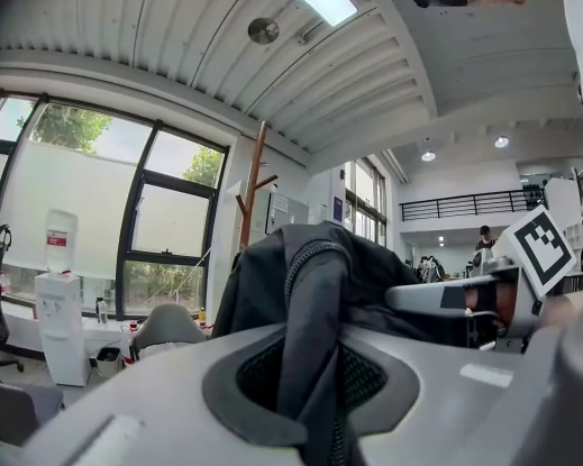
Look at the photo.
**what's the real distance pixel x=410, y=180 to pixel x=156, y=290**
902.5 centimetres.

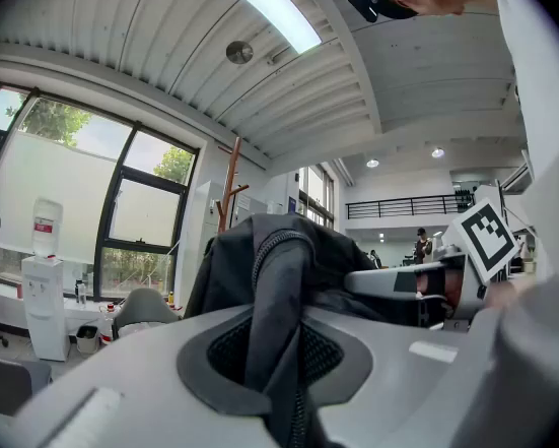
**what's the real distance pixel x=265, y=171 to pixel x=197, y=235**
196.1 centimetres.

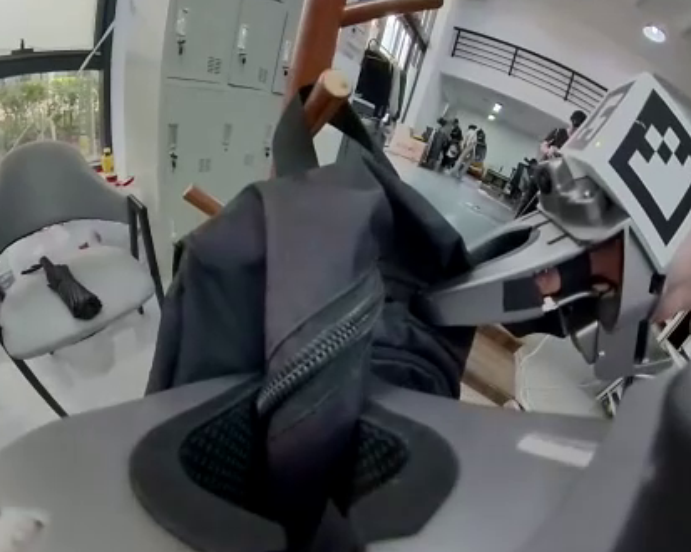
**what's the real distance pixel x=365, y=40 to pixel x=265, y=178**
225.9 centimetres.

